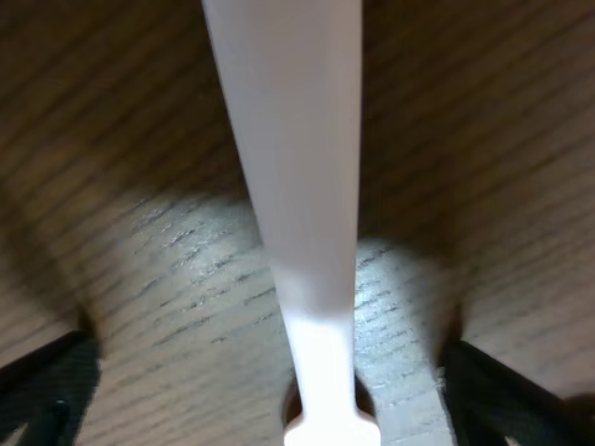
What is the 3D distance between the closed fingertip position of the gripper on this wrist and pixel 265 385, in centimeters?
1.0

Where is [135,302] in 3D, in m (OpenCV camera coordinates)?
(-0.036, 0.018, 0.088)

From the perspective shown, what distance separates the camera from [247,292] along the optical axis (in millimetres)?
87

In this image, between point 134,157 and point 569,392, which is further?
point 569,392

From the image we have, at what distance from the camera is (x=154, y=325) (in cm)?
9.1

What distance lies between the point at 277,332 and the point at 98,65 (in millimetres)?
66

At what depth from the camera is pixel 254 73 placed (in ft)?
0.205

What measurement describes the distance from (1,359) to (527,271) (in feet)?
0.410

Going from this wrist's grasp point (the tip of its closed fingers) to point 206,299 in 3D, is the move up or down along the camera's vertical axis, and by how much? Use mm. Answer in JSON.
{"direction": "up", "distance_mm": 18}

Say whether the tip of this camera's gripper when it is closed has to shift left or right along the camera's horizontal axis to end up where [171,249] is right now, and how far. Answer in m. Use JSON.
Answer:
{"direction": "left", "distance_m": 0.018}

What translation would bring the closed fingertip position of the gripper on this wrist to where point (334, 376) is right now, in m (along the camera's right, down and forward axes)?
(0.016, 0.002, 0.002)

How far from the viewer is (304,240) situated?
78 millimetres

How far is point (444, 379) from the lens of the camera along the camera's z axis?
0.097 meters

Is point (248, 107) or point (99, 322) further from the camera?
point (99, 322)

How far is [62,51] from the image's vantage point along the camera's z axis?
2.45 inches

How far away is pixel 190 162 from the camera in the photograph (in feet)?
0.238

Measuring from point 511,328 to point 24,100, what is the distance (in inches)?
4.33

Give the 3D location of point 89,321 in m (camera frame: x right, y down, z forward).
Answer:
(-0.048, 0.023, 0.090)

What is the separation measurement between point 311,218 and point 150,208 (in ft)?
0.103

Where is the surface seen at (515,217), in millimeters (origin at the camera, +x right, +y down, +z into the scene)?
(42, -1, 81)

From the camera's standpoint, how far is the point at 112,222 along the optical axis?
7.8 centimetres

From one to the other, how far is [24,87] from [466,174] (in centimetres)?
7.9

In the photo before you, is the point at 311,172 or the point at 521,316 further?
the point at 521,316

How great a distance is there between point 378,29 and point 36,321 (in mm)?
95

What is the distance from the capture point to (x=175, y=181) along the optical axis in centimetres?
7.4
